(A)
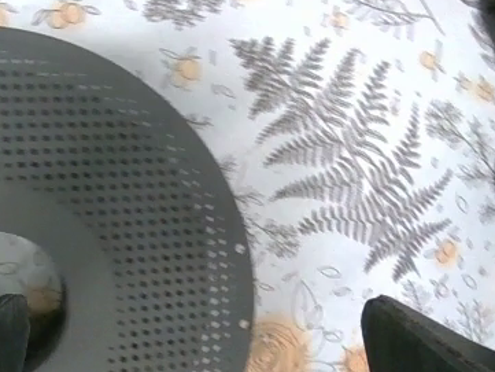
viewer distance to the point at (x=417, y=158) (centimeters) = 34
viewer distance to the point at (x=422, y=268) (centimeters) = 34
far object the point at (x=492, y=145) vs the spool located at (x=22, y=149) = point at (x=492, y=145)
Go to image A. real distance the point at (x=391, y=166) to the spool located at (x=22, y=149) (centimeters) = 21
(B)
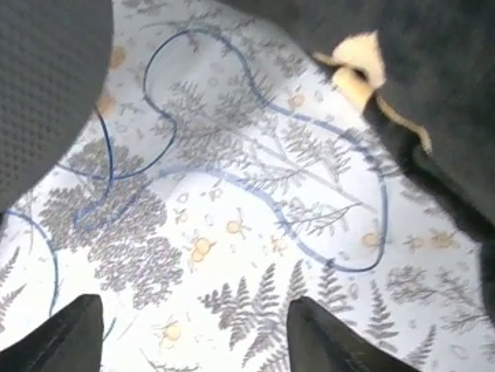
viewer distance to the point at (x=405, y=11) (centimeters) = 27
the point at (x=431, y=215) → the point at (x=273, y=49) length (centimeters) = 16
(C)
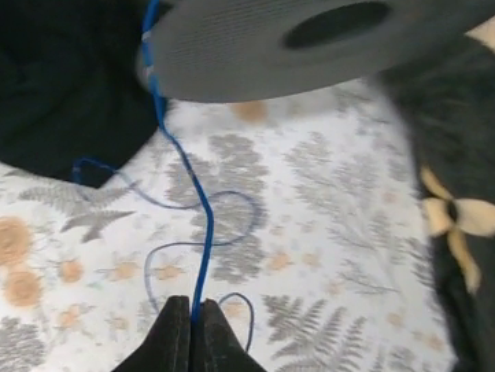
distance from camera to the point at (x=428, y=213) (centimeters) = 53
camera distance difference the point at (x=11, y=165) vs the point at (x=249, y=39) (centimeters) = 20
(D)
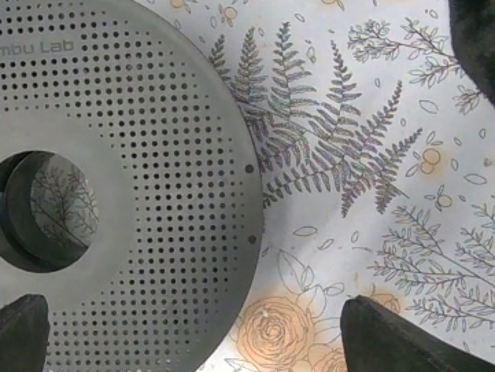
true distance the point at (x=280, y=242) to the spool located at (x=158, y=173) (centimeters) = 10
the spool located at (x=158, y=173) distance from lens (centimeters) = 25
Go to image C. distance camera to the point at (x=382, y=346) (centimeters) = 50
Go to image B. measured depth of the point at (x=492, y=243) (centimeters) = 35
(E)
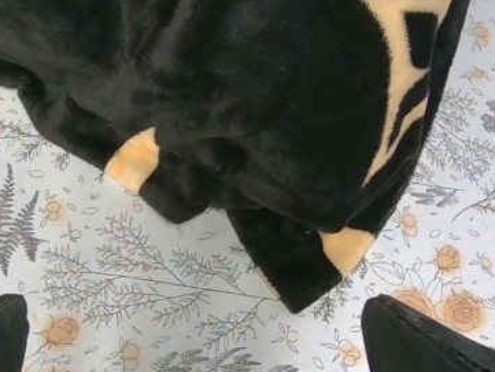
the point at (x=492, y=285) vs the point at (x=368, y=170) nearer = point at (x=368, y=170)
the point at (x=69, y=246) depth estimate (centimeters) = 38
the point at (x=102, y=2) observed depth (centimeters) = 33
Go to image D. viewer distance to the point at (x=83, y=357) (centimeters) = 26
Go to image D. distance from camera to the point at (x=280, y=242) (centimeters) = 33
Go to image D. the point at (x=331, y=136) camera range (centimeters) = 33
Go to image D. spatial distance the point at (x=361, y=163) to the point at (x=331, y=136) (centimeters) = 2
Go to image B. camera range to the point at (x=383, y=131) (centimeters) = 38
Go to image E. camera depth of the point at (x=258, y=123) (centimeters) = 33
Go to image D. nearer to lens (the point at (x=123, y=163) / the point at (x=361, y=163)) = point at (x=123, y=163)
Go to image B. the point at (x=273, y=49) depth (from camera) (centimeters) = 43
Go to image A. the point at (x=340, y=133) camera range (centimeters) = 33
